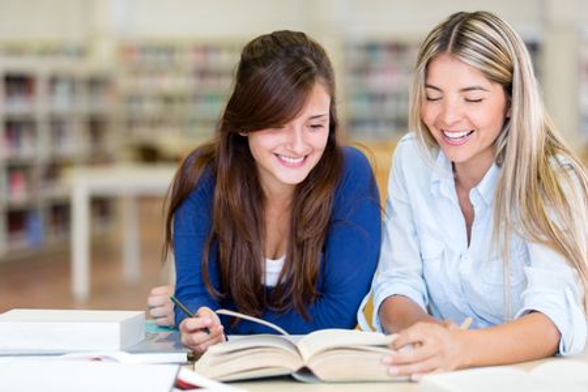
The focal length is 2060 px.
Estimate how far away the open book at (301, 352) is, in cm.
348.3
